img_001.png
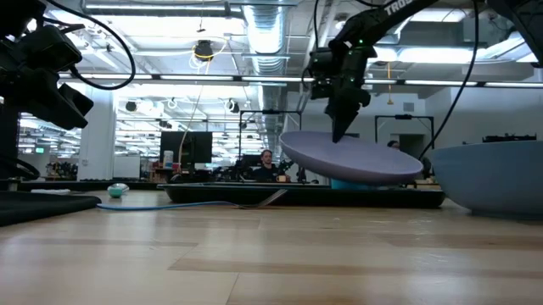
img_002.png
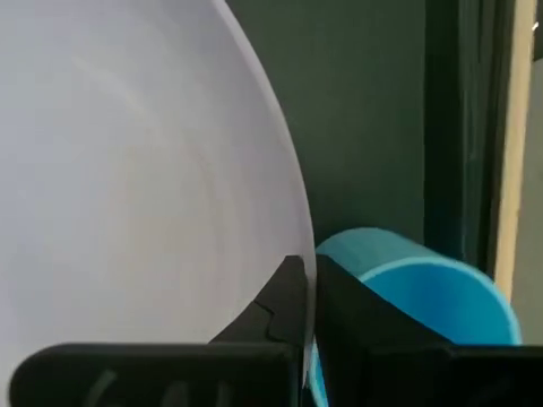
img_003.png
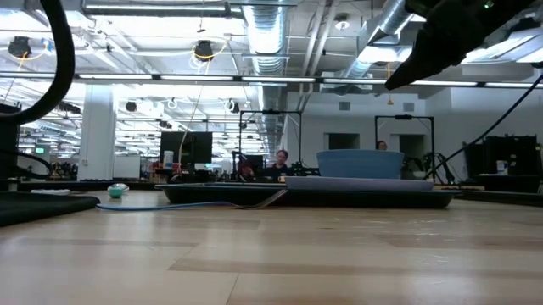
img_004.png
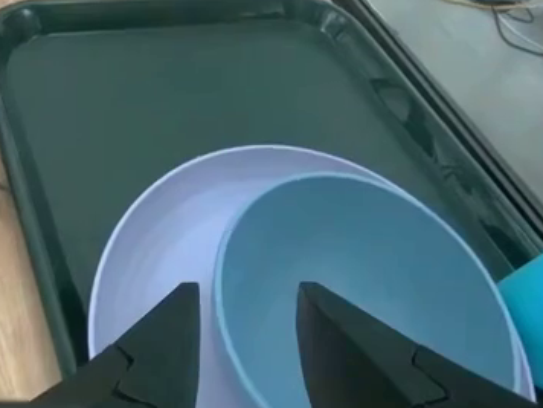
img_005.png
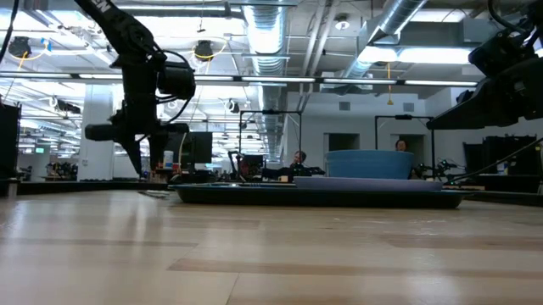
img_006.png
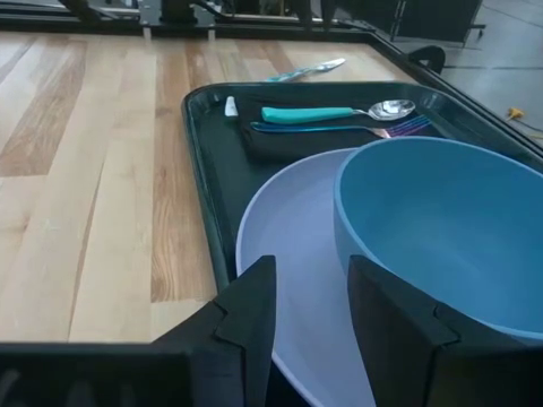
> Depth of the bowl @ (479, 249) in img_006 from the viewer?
26.1cm.
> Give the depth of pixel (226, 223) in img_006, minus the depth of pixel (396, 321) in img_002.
22.4cm.
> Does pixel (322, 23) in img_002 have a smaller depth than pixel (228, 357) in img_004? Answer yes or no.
No.
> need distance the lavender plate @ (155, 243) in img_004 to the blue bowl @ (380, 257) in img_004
13.4cm.
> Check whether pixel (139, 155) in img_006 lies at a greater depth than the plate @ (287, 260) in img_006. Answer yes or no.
Yes.
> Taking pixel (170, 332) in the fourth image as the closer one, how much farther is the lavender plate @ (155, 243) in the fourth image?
21.3cm.
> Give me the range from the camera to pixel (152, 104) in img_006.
44.5cm.
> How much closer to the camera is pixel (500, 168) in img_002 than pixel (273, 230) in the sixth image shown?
5.5cm.
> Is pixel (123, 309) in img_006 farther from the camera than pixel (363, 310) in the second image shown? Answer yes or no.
Yes.
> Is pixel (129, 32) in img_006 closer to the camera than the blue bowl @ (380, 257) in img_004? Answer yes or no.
No.
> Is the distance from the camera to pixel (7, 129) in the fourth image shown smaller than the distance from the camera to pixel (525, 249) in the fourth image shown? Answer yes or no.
Yes.
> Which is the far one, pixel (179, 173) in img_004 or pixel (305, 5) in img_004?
Pixel (305, 5) in img_004.
